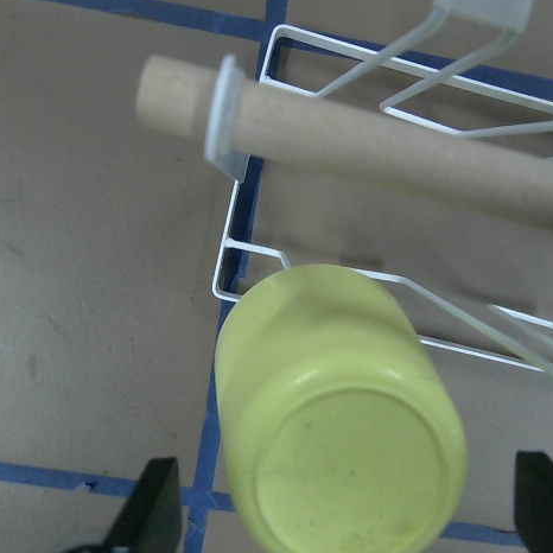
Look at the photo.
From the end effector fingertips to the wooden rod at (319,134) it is 0.10 m.
